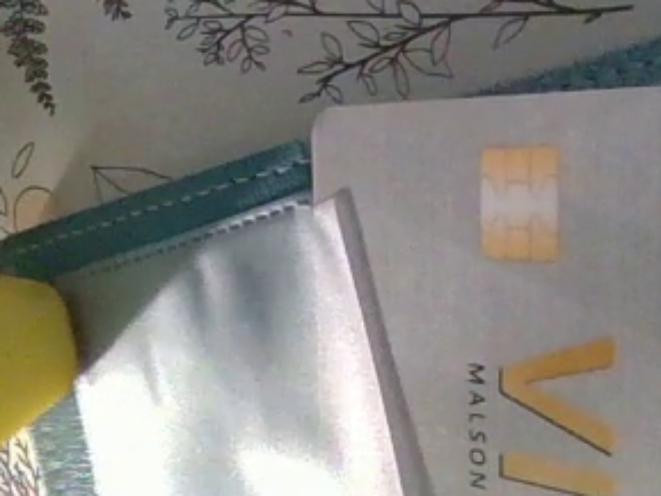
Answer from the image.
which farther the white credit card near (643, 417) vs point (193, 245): Point (193, 245).
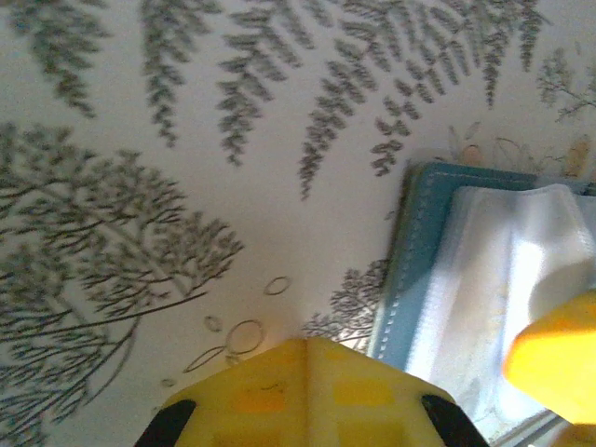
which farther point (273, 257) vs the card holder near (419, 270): The card holder near (419, 270).
